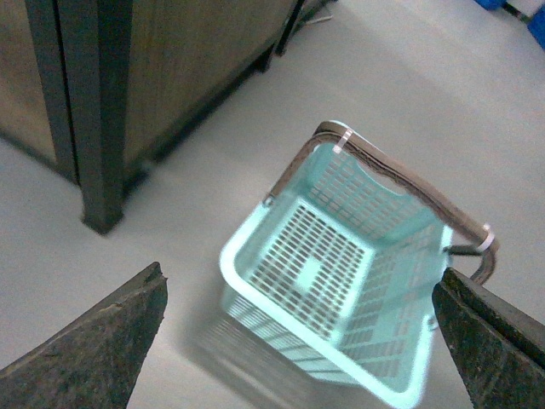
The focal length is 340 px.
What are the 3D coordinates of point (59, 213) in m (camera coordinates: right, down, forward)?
(-0.357, 0.007, 0.566)

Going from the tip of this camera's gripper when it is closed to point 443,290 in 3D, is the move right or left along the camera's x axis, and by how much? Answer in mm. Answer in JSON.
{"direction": "right", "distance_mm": 39}

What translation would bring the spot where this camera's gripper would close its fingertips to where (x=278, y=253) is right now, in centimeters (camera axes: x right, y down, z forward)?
(0.4, 6.5, 56.0)

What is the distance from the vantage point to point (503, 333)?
2.90 inches

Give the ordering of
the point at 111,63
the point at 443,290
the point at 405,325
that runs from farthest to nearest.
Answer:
1. the point at 405,325
2. the point at 111,63
3. the point at 443,290

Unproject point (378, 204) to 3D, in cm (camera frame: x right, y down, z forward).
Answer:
(20.9, -1.0, 66.7)

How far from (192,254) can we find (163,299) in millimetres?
526

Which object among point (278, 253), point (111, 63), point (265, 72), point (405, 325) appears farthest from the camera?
point (265, 72)

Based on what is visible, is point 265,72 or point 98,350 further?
point 265,72

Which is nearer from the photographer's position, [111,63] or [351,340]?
[111,63]

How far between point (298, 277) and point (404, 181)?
0.33 meters

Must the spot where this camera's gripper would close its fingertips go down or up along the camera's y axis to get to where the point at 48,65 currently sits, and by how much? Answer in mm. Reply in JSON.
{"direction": "up", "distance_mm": 175}

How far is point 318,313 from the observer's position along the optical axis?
24.67 inches

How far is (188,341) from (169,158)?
14.40 inches

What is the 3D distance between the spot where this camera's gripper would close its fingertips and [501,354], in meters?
0.05

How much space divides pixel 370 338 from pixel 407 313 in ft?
0.27

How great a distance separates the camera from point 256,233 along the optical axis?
488 millimetres

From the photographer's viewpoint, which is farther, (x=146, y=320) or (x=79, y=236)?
(x=79, y=236)

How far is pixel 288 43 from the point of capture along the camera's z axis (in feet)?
3.78

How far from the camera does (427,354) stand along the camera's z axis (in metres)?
0.41

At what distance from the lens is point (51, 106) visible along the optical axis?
413 millimetres

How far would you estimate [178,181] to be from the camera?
684 mm

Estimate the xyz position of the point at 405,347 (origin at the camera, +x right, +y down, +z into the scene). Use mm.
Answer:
(174, 180, 439)

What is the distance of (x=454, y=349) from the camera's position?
90 mm

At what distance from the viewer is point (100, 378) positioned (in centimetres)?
7.0

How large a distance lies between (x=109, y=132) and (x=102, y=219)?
188mm

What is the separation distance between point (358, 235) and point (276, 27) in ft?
1.83
